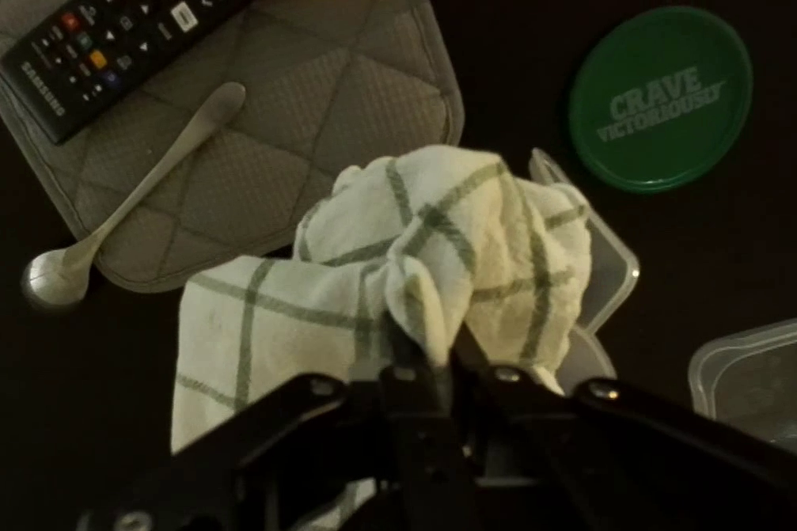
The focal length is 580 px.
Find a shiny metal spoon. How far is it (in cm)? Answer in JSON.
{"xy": [55, 278], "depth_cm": 30.6}
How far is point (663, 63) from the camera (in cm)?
27.9
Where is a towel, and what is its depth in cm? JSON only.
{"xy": [442, 244], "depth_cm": 15.7}
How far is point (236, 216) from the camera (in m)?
0.293
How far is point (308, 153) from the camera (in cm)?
28.2
